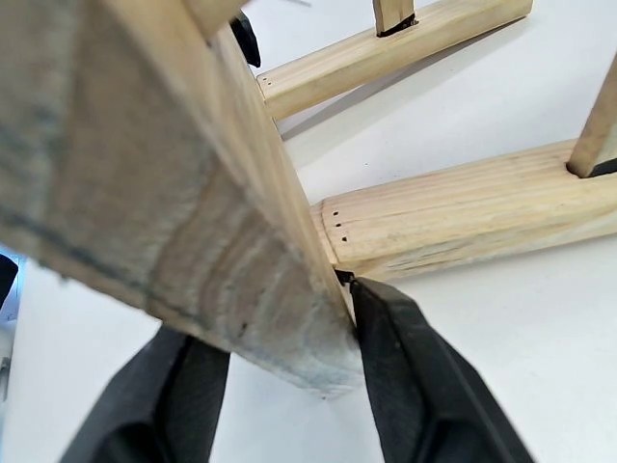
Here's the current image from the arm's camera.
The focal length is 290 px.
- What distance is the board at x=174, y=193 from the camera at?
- roughly 4.8 cm
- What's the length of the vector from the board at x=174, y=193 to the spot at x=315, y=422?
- roughly 9.7 cm
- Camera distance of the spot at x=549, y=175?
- roughly 11.8 cm
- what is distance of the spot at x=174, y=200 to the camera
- roughly 4.8 cm
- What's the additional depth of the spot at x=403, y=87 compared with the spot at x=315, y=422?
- roughly 12.2 cm
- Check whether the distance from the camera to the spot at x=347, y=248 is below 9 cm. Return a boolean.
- false
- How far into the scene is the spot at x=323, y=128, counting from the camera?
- roughly 23.6 cm
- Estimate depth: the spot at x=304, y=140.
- roughly 23.7 cm
